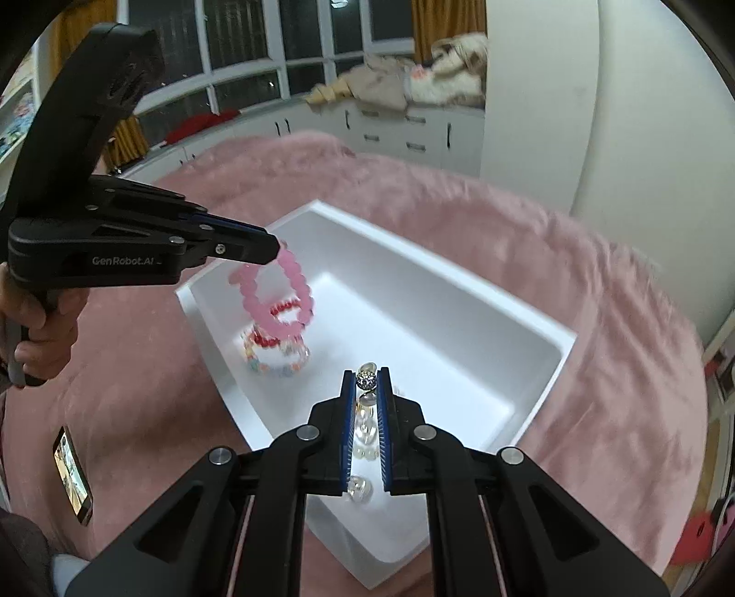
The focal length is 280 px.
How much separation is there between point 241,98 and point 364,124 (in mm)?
1232

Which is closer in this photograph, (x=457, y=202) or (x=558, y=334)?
(x=558, y=334)

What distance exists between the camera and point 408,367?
0.855ft

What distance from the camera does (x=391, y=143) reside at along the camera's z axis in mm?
1511

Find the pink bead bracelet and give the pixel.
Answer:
(276,299)

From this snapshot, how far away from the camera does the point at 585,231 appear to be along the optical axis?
1.155 feet

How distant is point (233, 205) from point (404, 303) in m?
0.42

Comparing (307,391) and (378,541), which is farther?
(307,391)

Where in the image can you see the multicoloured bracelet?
[276,356]

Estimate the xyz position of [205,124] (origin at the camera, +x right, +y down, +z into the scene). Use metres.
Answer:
(-1.102, -1.231, 1.386)

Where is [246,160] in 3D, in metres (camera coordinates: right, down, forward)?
(-0.292, -0.350, 0.572)

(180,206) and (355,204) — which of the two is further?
(355,204)

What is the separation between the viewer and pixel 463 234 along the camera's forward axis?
0.35m

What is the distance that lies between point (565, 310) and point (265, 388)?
0.33 m

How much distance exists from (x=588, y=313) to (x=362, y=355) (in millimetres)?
266

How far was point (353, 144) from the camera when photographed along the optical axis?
5.654 ft

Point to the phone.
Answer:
(72, 475)

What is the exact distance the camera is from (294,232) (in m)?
0.30

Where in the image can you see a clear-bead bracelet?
(366, 379)

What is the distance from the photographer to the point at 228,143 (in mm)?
921

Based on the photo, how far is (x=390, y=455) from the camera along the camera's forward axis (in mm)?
74
